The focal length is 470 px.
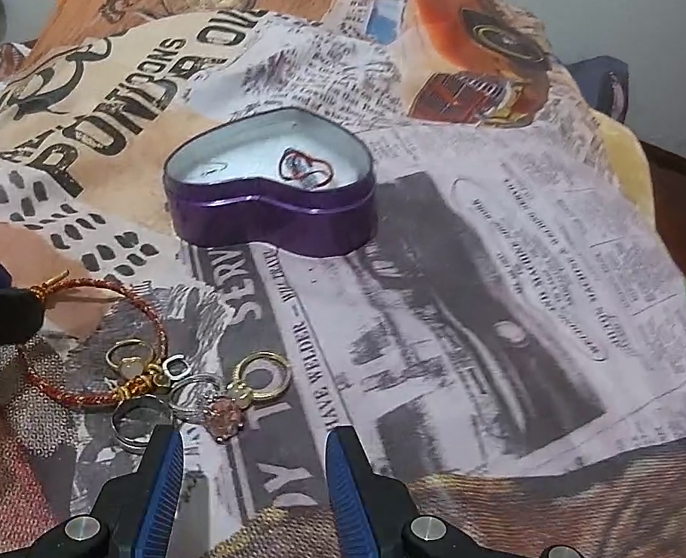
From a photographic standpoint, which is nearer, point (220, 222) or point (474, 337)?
point (474, 337)

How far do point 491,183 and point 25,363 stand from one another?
10.10 inches

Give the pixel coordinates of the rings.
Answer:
(211, 393)

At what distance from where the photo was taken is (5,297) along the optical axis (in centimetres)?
11.5

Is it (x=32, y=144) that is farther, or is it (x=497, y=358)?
(x=32, y=144)

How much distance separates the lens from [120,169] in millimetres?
243

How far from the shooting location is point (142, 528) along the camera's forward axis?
2.66 inches

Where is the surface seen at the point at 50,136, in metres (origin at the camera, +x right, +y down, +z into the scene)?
(-0.170, -0.092, 0.231)

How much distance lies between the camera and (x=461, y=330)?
0.181 metres

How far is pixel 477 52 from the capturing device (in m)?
0.571

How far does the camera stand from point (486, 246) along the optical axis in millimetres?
228

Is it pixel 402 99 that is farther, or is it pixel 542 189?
pixel 402 99

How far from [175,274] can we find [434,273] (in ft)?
0.383

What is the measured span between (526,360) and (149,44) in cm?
37.5

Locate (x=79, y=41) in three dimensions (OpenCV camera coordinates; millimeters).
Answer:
(-317, -320, 474)

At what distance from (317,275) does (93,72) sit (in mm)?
266

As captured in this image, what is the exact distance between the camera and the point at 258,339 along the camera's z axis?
0.564 ft

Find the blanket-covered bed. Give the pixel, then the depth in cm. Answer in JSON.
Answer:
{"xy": [528, 250], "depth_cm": 22.8}

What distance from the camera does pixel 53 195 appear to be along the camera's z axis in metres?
0.212

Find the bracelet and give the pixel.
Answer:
(98, 356)
